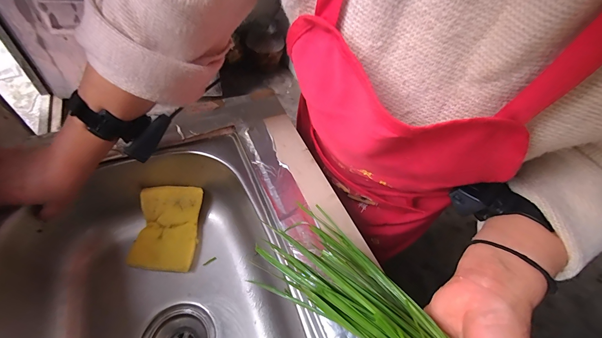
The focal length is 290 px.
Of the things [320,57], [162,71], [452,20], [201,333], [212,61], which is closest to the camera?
[452,20]

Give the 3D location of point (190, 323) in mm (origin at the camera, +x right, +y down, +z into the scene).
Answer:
(-178, 249, 467)

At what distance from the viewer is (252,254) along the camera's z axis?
499mm

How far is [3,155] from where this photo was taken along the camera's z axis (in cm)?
38.2

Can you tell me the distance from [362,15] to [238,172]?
1.014 feet

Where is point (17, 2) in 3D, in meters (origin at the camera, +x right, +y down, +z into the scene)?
(-1.115, -0.654, 1.140)

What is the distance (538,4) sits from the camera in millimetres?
148

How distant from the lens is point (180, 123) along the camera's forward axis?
480mm

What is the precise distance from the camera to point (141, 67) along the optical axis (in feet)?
0.966

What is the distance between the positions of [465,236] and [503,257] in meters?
1.232

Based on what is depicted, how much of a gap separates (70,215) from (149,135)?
20.2 centimetres

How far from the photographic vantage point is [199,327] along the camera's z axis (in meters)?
0.462

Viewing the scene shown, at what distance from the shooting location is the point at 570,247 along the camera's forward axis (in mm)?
240

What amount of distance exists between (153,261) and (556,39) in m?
0.551

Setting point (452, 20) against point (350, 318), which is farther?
point (350, 318)

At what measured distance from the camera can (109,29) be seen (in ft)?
0.905

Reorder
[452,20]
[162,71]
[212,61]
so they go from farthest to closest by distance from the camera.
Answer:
[212,61] → [162,71] → [452,20]

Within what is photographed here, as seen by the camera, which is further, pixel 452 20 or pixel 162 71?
pixel 162 71

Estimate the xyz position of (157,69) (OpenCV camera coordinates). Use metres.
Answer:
(-0.150, -0.103, 0.302)

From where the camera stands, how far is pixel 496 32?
168 mm

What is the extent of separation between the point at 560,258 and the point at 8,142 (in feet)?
3.048

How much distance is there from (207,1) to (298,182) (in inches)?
10.21

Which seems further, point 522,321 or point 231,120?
point 231,120
